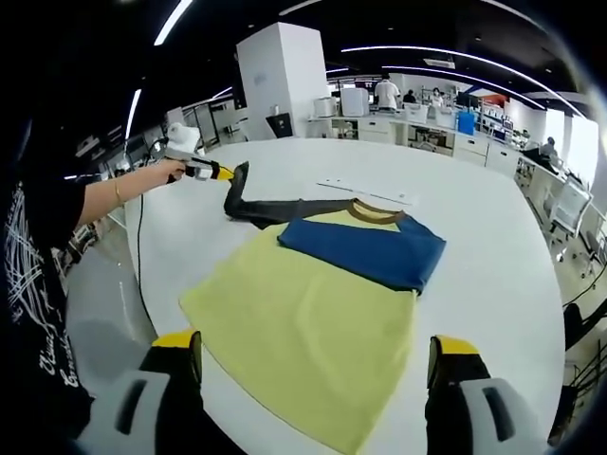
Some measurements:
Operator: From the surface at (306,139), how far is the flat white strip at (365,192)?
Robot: ~852mm
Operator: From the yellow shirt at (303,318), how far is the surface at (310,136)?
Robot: ~2949mm
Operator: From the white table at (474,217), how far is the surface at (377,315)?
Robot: ~383mm
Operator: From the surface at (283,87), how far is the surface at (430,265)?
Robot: ~2924mm
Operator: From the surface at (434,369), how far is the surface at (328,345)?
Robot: ~178mm
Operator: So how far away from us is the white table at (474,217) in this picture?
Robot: ~381mm
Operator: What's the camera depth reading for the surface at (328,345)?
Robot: ~228mm
